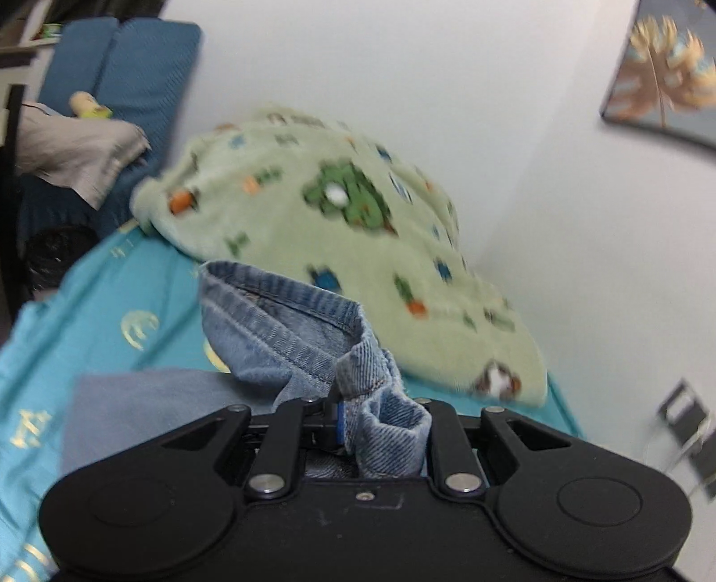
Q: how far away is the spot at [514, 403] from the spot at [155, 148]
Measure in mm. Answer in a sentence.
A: The actual distance between the spot at [155, 148] and the spot at [514, 403] is close to 1184 mm.
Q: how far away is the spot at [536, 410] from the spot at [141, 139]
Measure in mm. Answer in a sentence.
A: The actual distance between the spot at [141, 139] and the spot at [536, 410] is close to 1194 mm.
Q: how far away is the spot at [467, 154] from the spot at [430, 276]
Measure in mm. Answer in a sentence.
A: The actual distance between the spot at [430, 276] and the spot at [467, 154] is close to 673 mm.
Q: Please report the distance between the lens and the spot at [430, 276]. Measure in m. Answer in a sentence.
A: Seen from the camera, the spot at [430, 276] lies at a depth of 0.628 m.
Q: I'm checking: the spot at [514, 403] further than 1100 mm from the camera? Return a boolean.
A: False
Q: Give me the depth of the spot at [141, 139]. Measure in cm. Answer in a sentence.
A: The estimated depth of the spot at [141, 139] from the camera is 70.3 cm.
